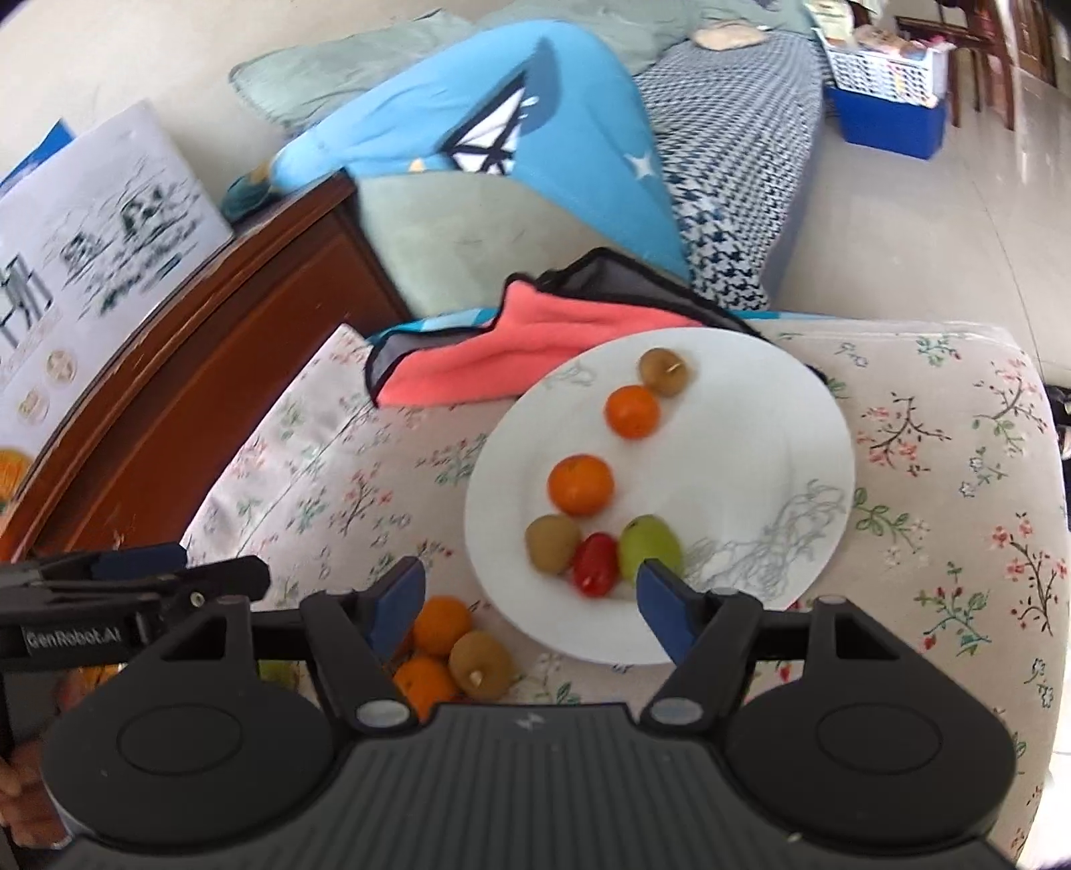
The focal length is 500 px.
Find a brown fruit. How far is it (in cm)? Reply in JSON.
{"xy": [663, 370], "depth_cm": 26.4}
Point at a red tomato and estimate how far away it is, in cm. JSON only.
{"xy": [597, 563], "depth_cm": 21.4}
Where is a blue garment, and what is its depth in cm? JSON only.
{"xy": [537, 134], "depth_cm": 29.9}
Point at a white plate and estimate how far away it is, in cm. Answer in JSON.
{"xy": [790, 402], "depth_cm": 23.4}
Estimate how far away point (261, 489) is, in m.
0.39
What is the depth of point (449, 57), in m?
0.28
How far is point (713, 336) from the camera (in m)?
0.28
